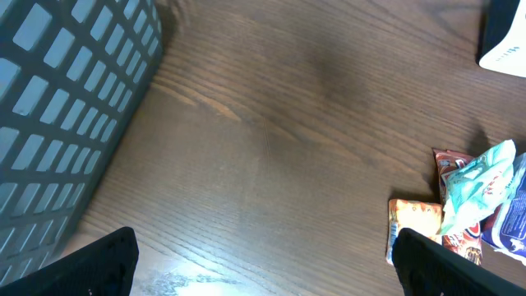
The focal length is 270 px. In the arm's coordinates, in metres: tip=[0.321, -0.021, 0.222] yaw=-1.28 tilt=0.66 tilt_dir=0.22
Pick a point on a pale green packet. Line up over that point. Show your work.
Pale green packet: at (477, 183)
Going straight down, the gripper lands at: (251, 214)
Error right in the image ≈ 0.245 m
Error up in the image ≈ 0.037 m
Image right, in the arm's axes = (cos(yaw), sin(yaw)) = (cos(-1.28), sin(-1.28)) = (0.287, -0.958)
Image up, in the arm's axes = (-sin(yaw), cos(yaw)) = (0.958, 0.287)
Move = error right × image right + error up × image up = 0.245 × (0.287, -0.958) + 0.037 × (0.958, 0.287) = (0.106, -0.224) m
Target = tip + move = (0.321, -0.021) + (0.106, -0.224) = (0.427, -0.245) m
Distance to move = √(0.106² + (-0.224)²) = 0.248 m
Lined up already (within 0.02 m)? 0.248 ≥ 0.02, so no
